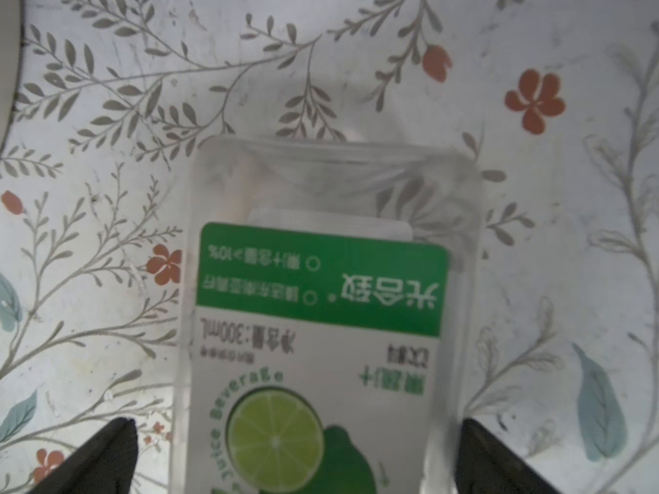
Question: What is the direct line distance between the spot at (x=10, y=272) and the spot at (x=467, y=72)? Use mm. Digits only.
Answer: 172

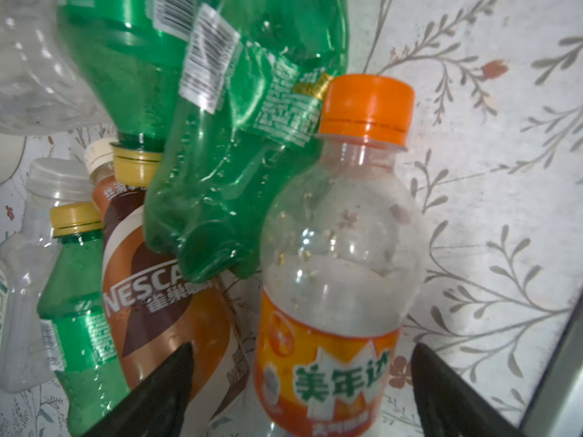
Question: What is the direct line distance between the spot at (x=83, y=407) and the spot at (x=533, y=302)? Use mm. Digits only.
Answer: 250

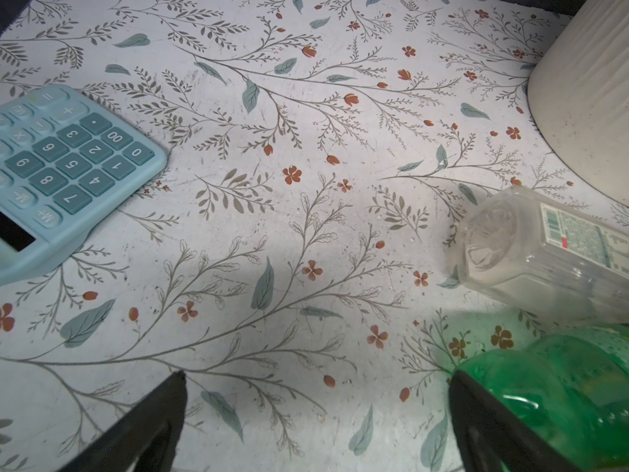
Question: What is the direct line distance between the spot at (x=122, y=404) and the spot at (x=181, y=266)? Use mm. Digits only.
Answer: 80

